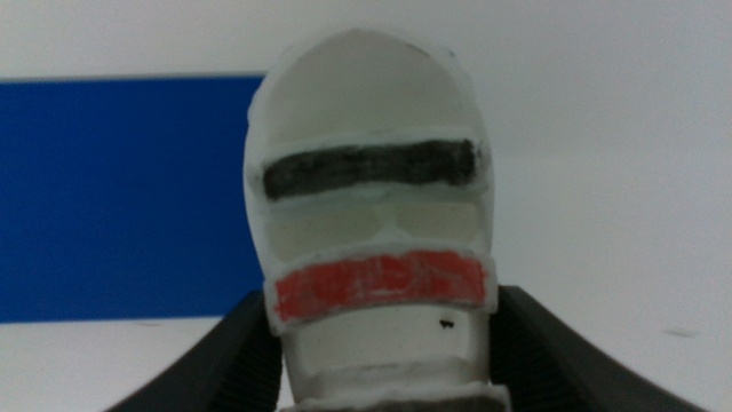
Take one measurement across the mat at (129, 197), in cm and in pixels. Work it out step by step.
Real span ~ 9.1 cm
Edges: (127, 80), (133, 318)
Span in the image = sqrt((133 - 127)**2 + (318 - 80)**2) = 238 px
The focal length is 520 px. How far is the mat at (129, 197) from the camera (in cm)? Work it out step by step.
Distance = focal length * real span / span in the image = 520 * 9.1 / 238 = 19.9 cm
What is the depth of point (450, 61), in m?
0.196
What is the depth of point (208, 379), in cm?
8.3
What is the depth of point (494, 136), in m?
0.199
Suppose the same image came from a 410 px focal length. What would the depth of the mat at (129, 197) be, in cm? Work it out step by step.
Distance = focal length * real span / span in the image = 410 * 9.1 / 238 = 15.7 cm
